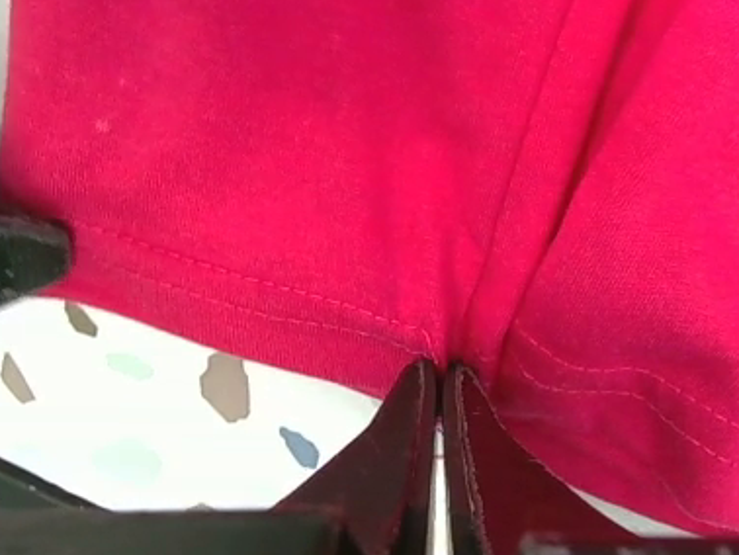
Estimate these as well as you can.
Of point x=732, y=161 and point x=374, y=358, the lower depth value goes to point x=732, y=161.
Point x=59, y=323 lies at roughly 0.177 m from the camera.
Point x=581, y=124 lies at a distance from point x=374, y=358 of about 0.060 m.
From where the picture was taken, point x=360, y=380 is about 0.153 m away.
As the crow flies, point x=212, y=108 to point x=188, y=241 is 0.026 m.
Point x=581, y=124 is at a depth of 0.118 m.
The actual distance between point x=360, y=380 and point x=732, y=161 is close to 0.079 m.
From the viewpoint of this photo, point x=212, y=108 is 0.140 m away.
